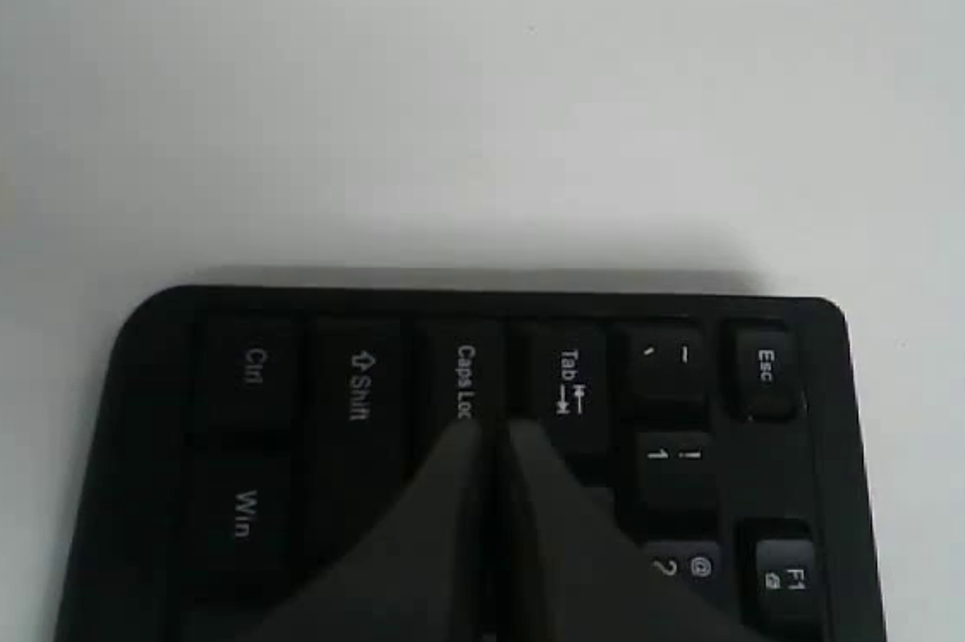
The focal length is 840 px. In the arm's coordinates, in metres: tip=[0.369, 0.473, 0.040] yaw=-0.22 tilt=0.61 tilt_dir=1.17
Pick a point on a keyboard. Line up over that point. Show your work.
Keyboard: at (270, 416)
Going straight down, the gripper lands at: (453, 518)
Gap right in the picture ~ -0.035 m
Gap up in the picture ~ 0.017 m
Picture right, in the arm's axes = (cos(yaw), sin(yaw)) = (cos(-0.22), sin(-0.22)) = (0.976, -0.218)
Picture up, in the arm's axes = (-sin(yaw), cos(yaw)) = (0.218, 0.976)
Move = gap right * picture right + gap up * picture up = -0.035 * (0.976, -0.218) + 0.017 * (0.218, 0.976) = (-0.030, 0.024) m
Goal = tip + move = (0.369, 0.473) + (-0.030, 0.024) = (0.339, 0.497) m
Distance to move = sqrt((-0.030)**2 + 0.024**2) = 0.038 m
Lined up to begin with (within 0.02 m)? 0.038 >= 0.02, so no
